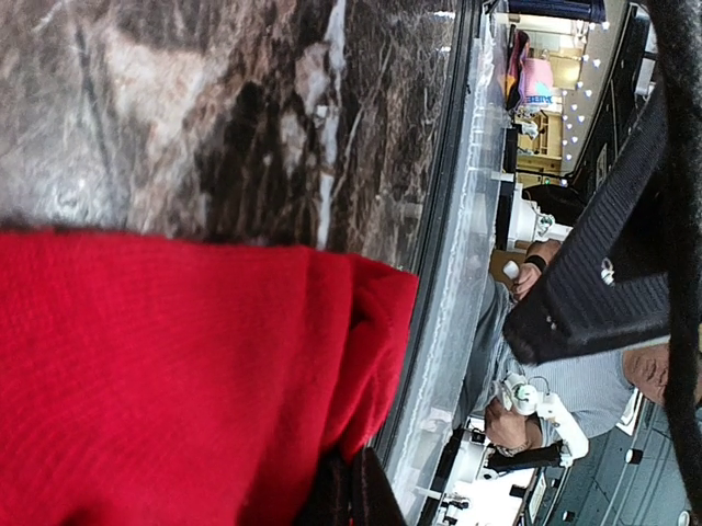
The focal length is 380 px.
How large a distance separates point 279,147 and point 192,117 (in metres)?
0.02

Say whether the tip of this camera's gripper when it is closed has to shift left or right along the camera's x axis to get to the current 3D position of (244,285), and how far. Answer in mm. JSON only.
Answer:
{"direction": "left", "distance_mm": 17}

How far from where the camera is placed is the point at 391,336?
85mm

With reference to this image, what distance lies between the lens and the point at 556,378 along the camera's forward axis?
29.63 inches

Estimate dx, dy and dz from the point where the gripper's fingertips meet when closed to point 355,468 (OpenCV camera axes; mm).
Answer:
(1, -6, -14)

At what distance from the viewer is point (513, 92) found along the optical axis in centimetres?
57.3

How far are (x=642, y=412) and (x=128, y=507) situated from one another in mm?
3714

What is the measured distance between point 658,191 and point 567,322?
0.05 meters

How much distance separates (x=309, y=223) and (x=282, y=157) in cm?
1.6

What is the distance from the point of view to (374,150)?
96 mm

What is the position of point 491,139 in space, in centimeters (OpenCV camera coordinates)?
(15.8, -13.1, 36.1)

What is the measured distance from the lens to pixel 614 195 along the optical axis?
7.9 cm

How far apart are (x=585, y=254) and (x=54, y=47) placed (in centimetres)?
10.3

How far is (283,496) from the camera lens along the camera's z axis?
6.7cm

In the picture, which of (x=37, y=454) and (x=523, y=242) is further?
(x=523, y=242)

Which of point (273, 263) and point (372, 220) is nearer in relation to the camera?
point (273, 263)

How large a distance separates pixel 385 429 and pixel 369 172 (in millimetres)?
127

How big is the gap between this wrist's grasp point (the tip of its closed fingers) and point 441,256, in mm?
135

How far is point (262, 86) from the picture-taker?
0.173 feet

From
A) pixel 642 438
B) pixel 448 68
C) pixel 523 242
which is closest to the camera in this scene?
pixel 448 68

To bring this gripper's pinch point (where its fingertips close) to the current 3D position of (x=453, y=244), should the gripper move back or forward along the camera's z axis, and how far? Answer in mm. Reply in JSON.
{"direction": "forward", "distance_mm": 115}

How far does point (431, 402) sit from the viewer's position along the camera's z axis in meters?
0.26

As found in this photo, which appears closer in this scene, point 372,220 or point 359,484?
point 359,484

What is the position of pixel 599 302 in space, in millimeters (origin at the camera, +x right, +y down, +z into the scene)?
(59, 9, 72)

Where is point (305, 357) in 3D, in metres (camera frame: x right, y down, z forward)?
(-0.007, 0.017, 0.068)

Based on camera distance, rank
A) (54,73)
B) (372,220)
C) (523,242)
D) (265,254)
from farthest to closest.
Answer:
(523,242) → (372,220) → (265,254) → (54,73)

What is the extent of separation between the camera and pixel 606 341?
0.230 feet
